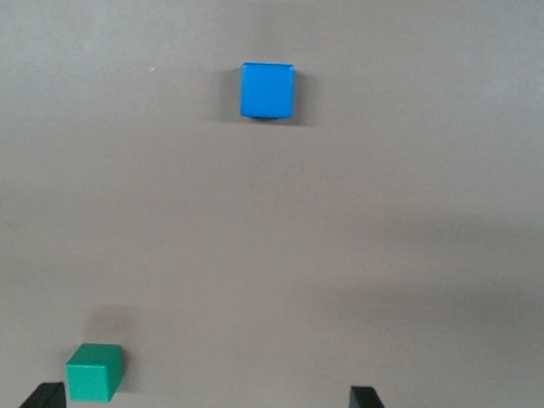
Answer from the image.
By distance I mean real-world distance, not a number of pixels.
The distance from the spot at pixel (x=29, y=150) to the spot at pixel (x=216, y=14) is 0.256 m.
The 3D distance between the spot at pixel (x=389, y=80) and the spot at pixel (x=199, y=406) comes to 0.440 m.
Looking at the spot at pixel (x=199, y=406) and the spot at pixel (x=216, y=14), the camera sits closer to the spot at pixel (x=216, y=14).
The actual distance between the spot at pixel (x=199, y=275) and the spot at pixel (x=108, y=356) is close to 0.139 m.
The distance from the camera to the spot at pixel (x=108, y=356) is 0.538 m.
